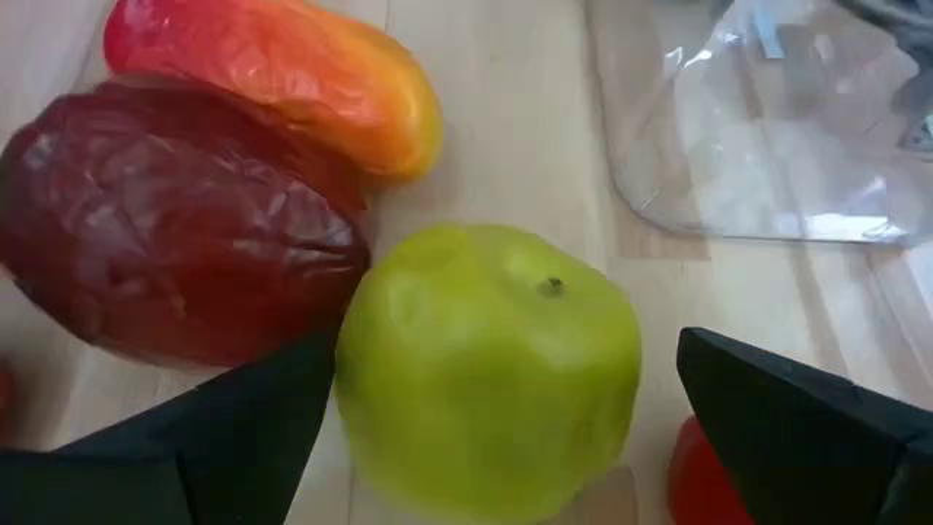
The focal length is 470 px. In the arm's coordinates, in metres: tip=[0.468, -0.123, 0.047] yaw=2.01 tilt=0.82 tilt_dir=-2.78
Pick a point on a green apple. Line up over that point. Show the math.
Green apple: at (489, 363)
Where the gripper would land: (513, 349)
Gap right in the picture ≈ -0.007 m
Gap up in the picture ≈ -0.008 m
Picture right, in the arm's axes = (cos(yaw), sin(yaw)) = (cos(2.01), sin(2.01)) = (-0.425, 0.905)
Picture up, in the arm's axes = (-sin(yaw), cos(yaw)) = (-0.905, -0.425)
Move = gap right * picture right + gap up * picture up = -0.007 * (-0.425, 0.905) + (-0.008) * (-0.905, -0.425) = (0.010, -0.003) m
New position = tip + move = (0.468, -0.123) + (0.010, -0.003) = (0.478, -0.126) m
Distance to move = sqrt(0.010^2 + (-0.003)^2) = 0.010 m
Lined up already (within 0.02 m)? 0.010 < 0.02, so yes
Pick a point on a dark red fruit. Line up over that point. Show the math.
Dark red fruit: at (174, 226)
Where the gripper would land: (513, 349)
Gap right in the picture ≈ -0.075 m
Gap up in the picture ≈ 0.021 m
Picture right, in the arm's axes = (cos(yaw), sin(yaw)) = (cos(2.01), sin(2.01)) = (-0.425, 0.905)
Picture up, in the arm's axes = (-sin(yaw), cos(yaw)) = (-0.905, -0.425)
Move = gap right * picture right + gap up * picture up = -0.075 * (-0.425, 0.905) + 0.021 * (-0.905, -0.425) = (0.013, -0.077) m
New position = tip + move = (0.468, -0.123) + (0.013, -0.077) = (0.481, -0.200) m
Distance to move = sqrt(0.013^2 + (-0.077)^2) = 0.078 m
Lined up already (within 0.02 m)? 0.078 >= 0.02, so no
